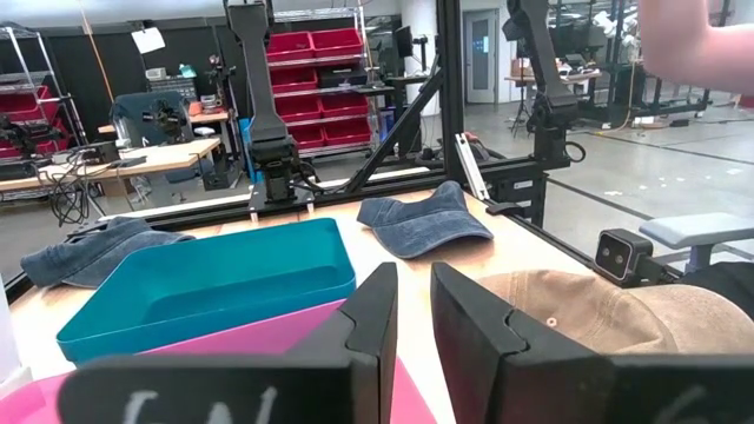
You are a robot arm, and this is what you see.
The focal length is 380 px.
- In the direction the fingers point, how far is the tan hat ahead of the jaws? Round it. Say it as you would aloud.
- Fifteen centimetres
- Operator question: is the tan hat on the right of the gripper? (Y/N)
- Y
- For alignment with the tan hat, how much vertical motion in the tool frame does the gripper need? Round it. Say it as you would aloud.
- Down by twelve centimetres
